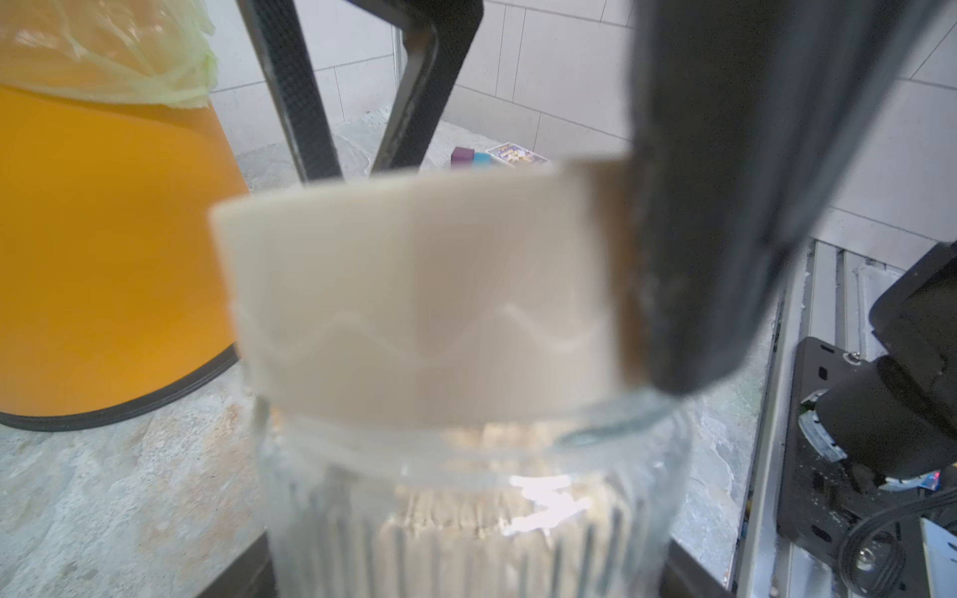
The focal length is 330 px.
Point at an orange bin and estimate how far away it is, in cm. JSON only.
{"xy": [114, 327], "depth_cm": 20.0}
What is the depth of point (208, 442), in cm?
23.0
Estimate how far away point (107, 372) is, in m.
0.212
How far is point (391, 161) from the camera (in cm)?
9.3
